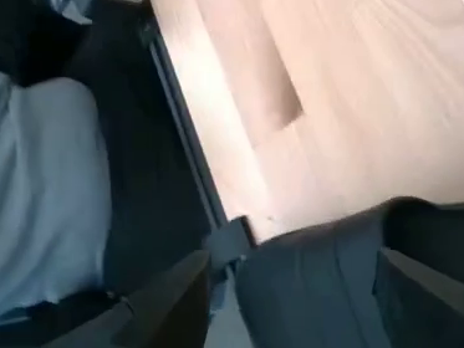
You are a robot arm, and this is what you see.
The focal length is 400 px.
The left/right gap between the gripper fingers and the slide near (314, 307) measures 0.016m right.
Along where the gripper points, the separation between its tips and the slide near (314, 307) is 0.054m.
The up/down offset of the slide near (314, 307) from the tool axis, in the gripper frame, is 0.053m down.
